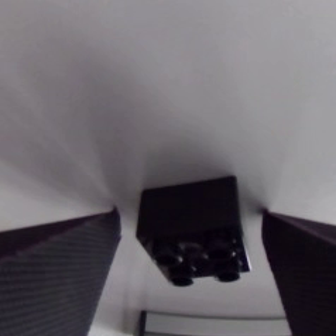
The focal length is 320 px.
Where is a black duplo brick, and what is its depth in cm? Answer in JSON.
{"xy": [192, 228], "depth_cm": 9.0}
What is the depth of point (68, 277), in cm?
7.1
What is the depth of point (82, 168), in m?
0.10
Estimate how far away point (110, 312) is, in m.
0.19
